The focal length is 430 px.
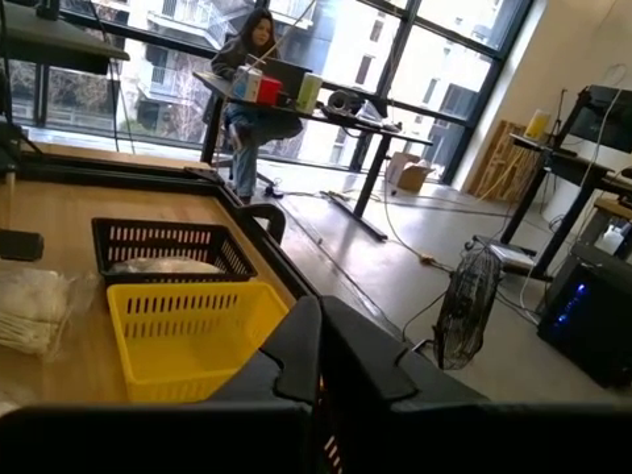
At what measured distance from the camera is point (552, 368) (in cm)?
232.9

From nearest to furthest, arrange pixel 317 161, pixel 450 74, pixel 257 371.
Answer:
pixel 257 371
pixel 317 161
pixel 450 74

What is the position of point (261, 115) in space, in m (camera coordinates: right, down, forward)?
(-0.330, -0.728, 2.528)

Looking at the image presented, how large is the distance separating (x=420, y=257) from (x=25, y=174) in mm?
2887

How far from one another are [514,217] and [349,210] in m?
1.31

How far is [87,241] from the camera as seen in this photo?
48.9cm

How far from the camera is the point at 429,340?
6.972ft

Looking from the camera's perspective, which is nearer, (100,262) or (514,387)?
(100,262)

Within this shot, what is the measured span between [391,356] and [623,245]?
3610 mm

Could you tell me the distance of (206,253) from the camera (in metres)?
0.52

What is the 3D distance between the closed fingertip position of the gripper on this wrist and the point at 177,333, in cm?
31.2

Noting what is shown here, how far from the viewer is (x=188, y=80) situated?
3.41 meters

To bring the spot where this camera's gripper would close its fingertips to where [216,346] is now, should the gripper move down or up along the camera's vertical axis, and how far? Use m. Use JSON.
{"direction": "down", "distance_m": 0.085}

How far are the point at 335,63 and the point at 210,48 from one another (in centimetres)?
121.1

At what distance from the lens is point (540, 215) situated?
502.2 cm

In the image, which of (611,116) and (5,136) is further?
(611,116)

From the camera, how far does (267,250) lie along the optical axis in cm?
59.9

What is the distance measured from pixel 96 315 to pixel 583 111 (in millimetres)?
3477

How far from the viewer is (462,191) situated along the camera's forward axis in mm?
5548

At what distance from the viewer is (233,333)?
0.42m

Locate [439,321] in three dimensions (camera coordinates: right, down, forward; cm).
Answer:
(49.1, 34.2, 175.4)

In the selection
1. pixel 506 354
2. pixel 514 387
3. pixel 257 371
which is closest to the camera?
pixel 257 371

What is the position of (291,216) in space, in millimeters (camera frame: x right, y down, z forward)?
(-188, -153, 3194)

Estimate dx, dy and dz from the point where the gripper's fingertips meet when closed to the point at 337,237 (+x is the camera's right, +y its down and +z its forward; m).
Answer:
(0.148, -0.014, 2.975)

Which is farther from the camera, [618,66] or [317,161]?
[618,66]

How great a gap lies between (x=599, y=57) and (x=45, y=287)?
6.03 metres

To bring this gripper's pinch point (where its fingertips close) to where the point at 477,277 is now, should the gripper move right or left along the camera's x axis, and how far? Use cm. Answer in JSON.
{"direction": "right", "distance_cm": 69.5}
